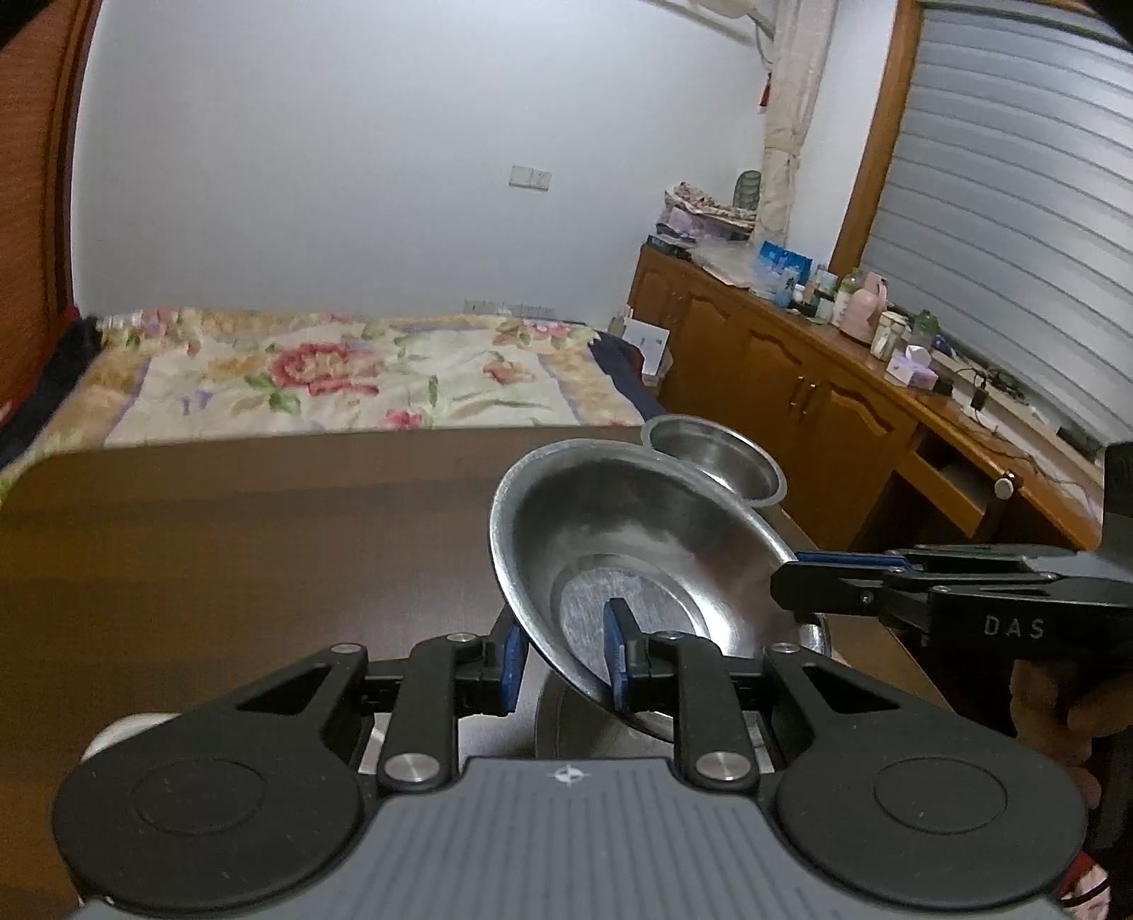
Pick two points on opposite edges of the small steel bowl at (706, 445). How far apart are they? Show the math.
True size ≈ 12.6 cm
Edge pixels: (654, 418), (786, 493)
Apparent size = √((786 − 654)² + (493 − 418)²) = 152 px
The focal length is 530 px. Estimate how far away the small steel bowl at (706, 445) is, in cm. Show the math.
Distance = focal length × true size ÷ apparent size = 530 × 12.6 ÷ 152 = 43.9 cm
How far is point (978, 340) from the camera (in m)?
1.250
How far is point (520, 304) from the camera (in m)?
2.152
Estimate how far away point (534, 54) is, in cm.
148.6
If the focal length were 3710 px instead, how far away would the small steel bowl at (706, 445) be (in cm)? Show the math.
Distance = focal length × true size ÷ apparent size = 3710 × 12.6 ÷ 152 = 307.5 cm
